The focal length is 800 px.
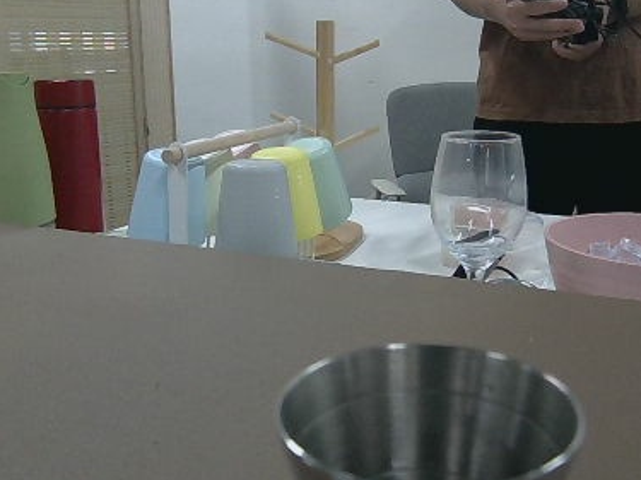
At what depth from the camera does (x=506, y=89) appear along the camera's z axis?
56.87 inches

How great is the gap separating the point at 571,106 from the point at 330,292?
3.287ft

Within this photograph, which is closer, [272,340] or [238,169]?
[272,340]

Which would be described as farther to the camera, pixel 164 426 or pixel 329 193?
pixel 329 193

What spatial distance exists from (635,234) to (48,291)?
0.545 metres

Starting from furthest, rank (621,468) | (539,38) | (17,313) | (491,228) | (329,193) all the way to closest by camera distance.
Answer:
(539,38) > (329,193) > (491,228) > (17,313) > (621,468)

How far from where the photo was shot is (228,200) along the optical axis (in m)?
0.695

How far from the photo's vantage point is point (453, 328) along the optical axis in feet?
1.539

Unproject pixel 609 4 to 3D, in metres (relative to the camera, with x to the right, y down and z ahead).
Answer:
(0.479, -0.391, 1.289)

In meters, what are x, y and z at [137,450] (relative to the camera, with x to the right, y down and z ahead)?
(-0.077, 0.088, 0.340)

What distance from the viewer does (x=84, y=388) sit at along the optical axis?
400 millimetres

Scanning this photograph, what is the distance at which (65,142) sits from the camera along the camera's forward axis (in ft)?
2.791

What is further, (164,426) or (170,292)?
(170,292)

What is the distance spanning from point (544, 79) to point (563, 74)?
3.4 centimetres

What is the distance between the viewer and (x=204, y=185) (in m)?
0.765

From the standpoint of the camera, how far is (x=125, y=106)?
6.381 feet

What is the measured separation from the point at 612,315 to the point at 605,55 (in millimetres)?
995

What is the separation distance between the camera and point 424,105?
7.048 ft

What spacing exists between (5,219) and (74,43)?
42.48 inches

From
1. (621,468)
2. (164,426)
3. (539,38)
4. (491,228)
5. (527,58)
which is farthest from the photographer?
(527,58)

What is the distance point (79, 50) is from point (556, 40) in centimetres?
104.1

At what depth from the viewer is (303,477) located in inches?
4.57

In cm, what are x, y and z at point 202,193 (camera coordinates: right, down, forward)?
(-11.2, -4.4, 76.4)
